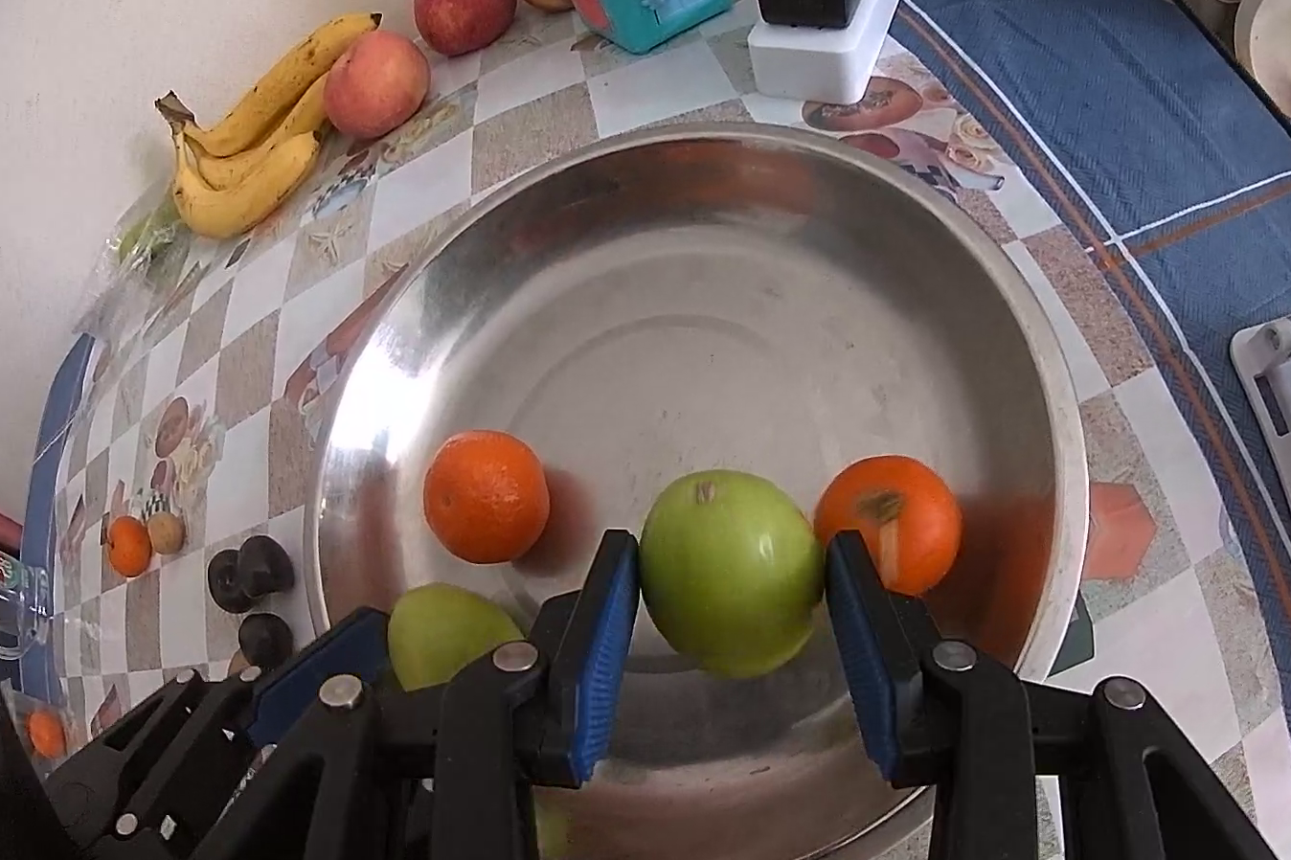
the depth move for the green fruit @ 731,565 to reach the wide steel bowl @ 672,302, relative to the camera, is farther
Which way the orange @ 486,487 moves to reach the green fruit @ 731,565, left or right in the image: right.
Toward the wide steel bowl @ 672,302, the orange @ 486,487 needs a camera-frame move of 4.7 cm to the right, 5.7 cm up and 5.1 cm forward.
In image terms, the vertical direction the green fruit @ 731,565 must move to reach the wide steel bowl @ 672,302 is up.
